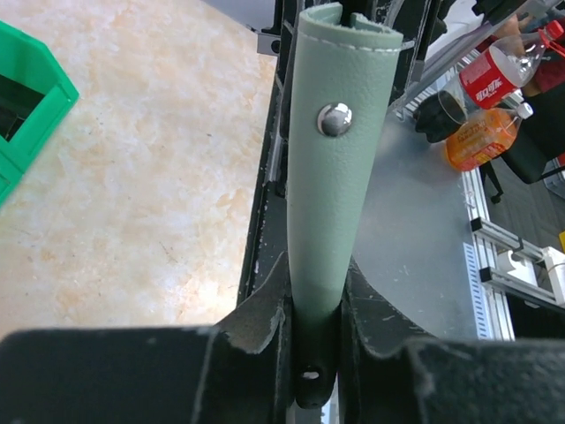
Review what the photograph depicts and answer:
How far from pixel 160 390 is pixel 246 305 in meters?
0.059

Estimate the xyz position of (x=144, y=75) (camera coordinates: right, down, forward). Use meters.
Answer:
(-0.194, -0.194, 0.559)

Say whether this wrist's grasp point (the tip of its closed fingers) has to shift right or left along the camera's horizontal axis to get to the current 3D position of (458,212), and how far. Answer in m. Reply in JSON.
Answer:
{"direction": "right", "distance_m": 0.389}

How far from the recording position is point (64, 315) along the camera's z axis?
38.8 cm

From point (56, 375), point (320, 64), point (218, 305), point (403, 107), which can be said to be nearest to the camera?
point (56, 375)

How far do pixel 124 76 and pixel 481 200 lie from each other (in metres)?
0.828

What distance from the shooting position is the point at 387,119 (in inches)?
33.26

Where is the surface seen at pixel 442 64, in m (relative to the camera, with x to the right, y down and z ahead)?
(0.349, -0.320, 0.797)

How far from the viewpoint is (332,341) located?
0.350 feet

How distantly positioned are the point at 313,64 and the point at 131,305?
16.06 inches

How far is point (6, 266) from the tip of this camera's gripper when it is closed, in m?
0.361

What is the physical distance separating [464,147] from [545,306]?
432 mm

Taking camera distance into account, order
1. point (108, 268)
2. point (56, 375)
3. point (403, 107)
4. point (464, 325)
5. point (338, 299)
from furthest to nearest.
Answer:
point (403, 107), point (464, 325), point (108, 268), point (338, 299), point (56, 375)

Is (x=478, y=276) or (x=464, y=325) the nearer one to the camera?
(x=464, y=325)

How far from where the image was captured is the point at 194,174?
532 millimetres

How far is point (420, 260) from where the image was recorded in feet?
2.279

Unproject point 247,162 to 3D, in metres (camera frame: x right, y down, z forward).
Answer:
(-0.051, -0.074, 0.587)

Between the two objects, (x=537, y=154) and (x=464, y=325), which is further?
(x=537, y=154)

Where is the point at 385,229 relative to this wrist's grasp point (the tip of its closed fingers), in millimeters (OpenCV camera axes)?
(174, 12, 534)

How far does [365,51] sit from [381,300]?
6.1 cm

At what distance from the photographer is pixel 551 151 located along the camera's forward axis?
2.390 m

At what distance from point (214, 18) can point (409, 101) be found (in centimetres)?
47.3

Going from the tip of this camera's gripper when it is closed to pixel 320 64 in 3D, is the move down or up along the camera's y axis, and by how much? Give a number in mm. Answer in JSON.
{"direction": "up", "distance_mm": 47}

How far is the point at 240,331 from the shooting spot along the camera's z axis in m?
0.081

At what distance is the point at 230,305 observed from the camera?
18.82 inches

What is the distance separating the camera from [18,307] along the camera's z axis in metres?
0.373
